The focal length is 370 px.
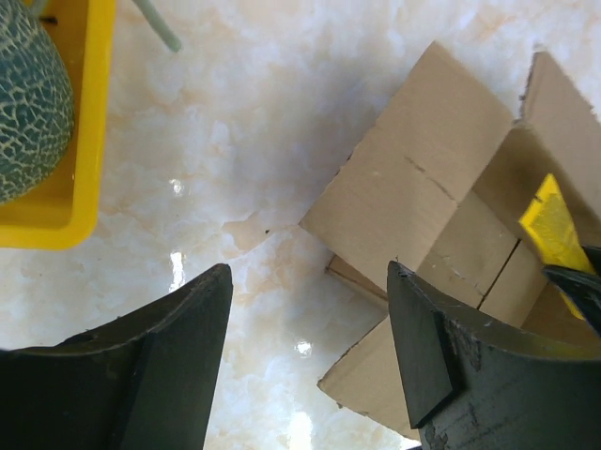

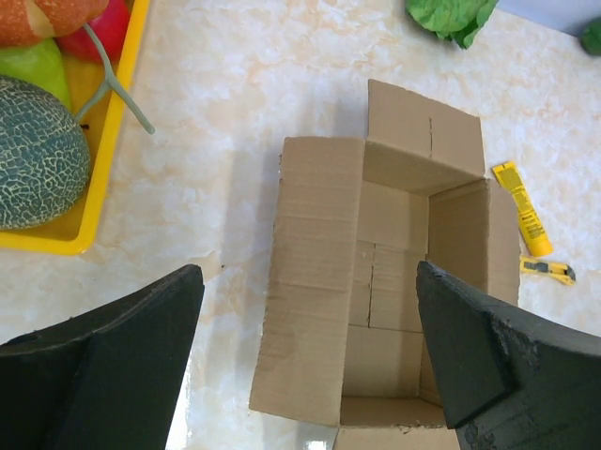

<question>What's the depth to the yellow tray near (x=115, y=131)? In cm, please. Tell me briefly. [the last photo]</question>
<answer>It's roughly 32.6 centimetres from the lens.</answer>
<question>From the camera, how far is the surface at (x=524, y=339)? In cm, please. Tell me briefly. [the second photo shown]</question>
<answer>7.4 centimetres or so.</answer>
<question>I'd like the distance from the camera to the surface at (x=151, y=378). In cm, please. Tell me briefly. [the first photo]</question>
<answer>About 7.6 centimetres.</answer>
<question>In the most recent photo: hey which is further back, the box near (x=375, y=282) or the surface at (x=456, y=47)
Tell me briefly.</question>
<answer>The surface at (x=456, y=47) is deeper.</answer>
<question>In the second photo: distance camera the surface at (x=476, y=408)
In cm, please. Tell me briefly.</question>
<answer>9.5 centimetres from the camera.</answer>
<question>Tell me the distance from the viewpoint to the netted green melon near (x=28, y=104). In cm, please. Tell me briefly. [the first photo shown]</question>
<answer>Close to 15.3 centimetres.</answer>
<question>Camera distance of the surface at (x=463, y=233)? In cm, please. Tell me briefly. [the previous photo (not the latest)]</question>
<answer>Its depth is about 38.3 centimetres.</answer>
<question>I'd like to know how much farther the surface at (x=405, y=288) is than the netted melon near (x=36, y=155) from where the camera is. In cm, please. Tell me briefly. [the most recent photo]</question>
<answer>The surface at (x=405, y=288) is farther by 21.3 centimetres.</answer>
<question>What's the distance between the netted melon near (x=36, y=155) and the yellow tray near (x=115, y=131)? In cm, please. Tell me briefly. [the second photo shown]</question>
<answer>About 7.9 centimetres apart.</answer>
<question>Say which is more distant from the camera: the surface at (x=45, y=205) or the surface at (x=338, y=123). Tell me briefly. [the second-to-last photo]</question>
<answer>The surface at (x=338, y=123), by depth.</answer>
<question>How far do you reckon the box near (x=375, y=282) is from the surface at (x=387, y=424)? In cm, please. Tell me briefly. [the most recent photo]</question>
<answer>It's about 16.8 centimetres.</answer>
